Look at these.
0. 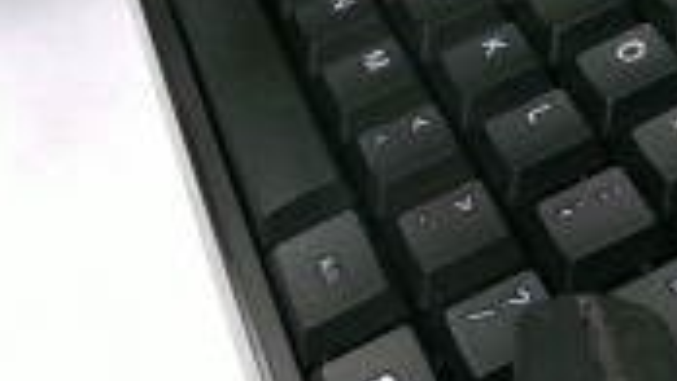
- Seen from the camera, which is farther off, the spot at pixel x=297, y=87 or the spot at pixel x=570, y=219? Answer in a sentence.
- That's the spot at pixel x=297, y=87.
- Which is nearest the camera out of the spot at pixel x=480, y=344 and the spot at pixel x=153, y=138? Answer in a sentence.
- The spot at pixel x=480, y=344 sits closer.
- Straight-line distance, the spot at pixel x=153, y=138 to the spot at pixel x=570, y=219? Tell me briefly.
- approx 9.8 cm
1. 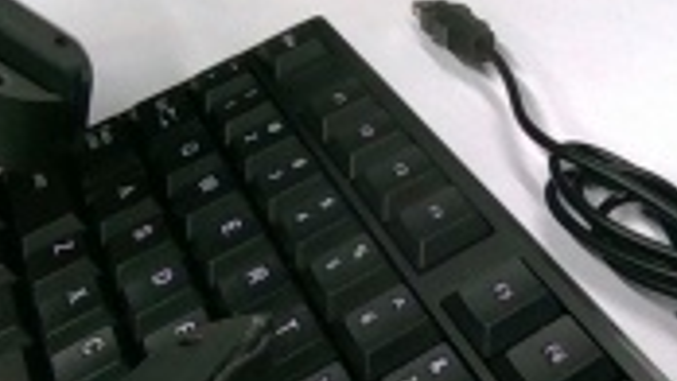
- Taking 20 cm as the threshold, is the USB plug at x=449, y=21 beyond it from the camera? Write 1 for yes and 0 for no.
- 1
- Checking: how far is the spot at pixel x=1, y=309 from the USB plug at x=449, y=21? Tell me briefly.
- Around 14.9 cm.
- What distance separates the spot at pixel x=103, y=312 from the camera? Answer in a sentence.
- The spot at pixel x=103, y=312 sits about 19.9 cm away.
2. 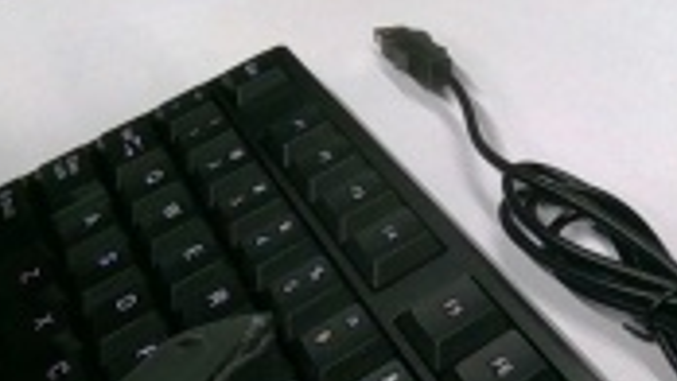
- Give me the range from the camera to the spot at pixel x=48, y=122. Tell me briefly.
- 32.1 cm.
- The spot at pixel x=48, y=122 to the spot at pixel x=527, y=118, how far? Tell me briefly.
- Roughly 17.0 cm.
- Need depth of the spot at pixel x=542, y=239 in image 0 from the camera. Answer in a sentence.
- It's roughly 12.2 cm from the lens.
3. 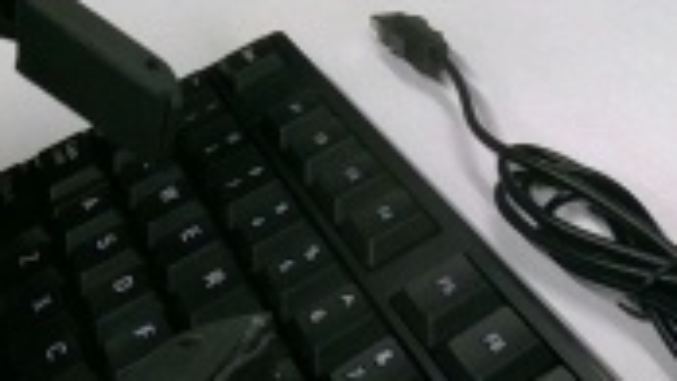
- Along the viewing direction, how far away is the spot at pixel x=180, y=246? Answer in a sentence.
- That's 21.3 cm.
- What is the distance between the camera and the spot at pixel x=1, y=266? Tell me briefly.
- Close to 23.3 cm.
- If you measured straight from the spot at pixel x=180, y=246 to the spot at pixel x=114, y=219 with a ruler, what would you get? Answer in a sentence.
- It's about 2.6 cm.
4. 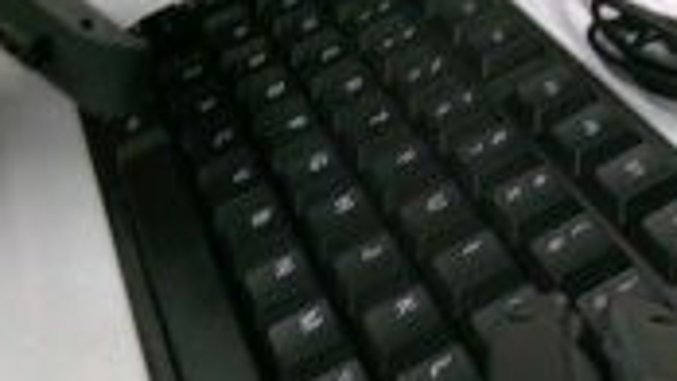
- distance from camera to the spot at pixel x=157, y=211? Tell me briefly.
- Looks like 23.1 cm.
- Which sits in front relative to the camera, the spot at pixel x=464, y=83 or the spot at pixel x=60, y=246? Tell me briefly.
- Looks like the spot at pixel x=464, y=83.
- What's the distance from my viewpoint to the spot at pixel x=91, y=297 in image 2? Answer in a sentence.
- I'd estimate 21.3 cm.
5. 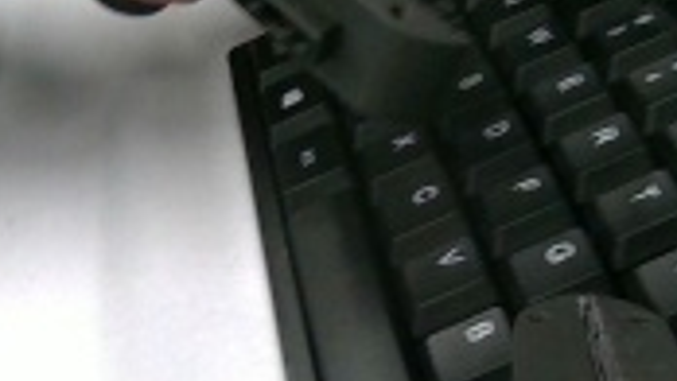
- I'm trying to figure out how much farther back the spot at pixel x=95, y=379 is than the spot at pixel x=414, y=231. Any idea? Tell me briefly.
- 3.0 cm behind.
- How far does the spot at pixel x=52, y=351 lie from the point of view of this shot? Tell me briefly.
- Roughly 21.1 cm from the viewpoint.
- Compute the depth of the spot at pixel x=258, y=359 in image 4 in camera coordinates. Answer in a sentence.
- The camera is 18.5 cm from the spot at pixel x=258, y=359 in image 4.
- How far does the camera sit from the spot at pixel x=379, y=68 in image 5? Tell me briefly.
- Around 15.7 cm.
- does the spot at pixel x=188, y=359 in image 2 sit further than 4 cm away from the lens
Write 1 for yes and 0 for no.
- 1
